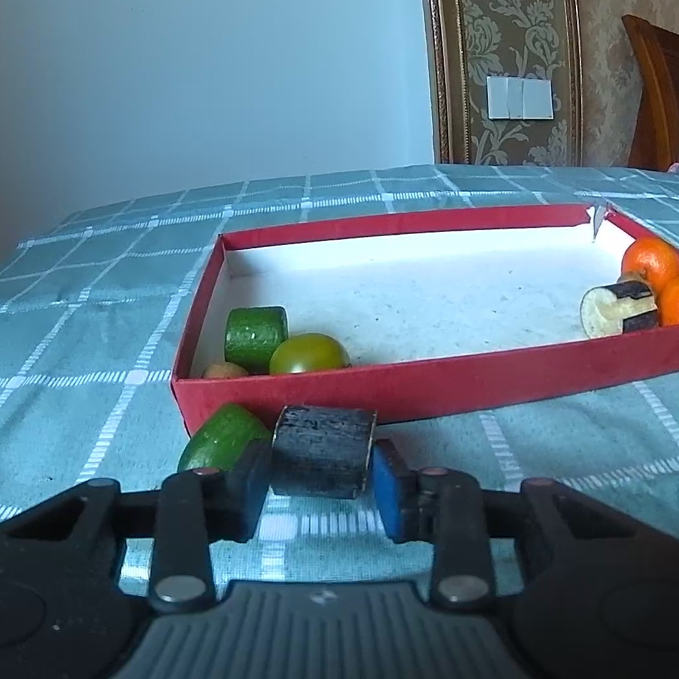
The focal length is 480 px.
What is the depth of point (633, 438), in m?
0.178
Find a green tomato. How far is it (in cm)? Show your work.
Position in the image: (308, 355)
Edges: (271, 356), (345, 349)
Size in pixels = √((345 − 271)² + (356 − 349)²) = 74 px
Actual size ≈ 3.2 cm
Depth = focal length × actual size ÷ size in pixels = 480 × 3.2 ÷ 74 = 20.8 cm
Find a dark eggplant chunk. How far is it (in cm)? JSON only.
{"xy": [322, 460], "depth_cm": 14.6}
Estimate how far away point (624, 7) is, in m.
0.858
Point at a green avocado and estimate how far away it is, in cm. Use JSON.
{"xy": [221, 444], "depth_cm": 16.7}
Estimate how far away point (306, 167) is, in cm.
87.7
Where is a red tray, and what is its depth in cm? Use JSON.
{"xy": [467, 386], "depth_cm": 19.4}
